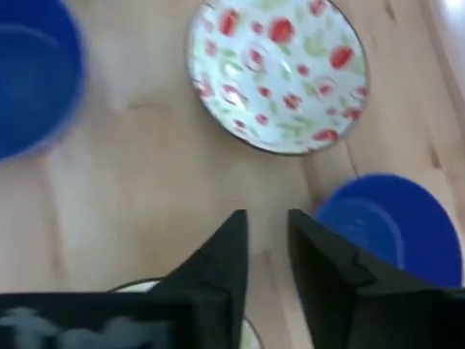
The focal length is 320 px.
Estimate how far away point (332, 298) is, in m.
0.072
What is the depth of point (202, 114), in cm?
23.6
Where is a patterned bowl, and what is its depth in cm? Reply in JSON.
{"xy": [277, 61], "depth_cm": 24.4}
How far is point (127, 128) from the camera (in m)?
0.223
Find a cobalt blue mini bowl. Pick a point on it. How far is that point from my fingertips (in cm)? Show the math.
Where the fingertips would meet: at (274, 228), depth: about 10.9 cm
Cobalt blue mini bowl: at (383, 211), depth: about 25.1 cm
Ahead = object depth - fingertip depth = 25.1 - 10.9 = 14.2 cm
Right of the fingertips: about 10.1 cm
Down from the fingertips: about 1.1 cm
Total distance = sqrt(ahead^2 + right^2 + down^2) = sqrt(14.2^2 + 10.1^2 + 1.1^2) = 17.5 cm
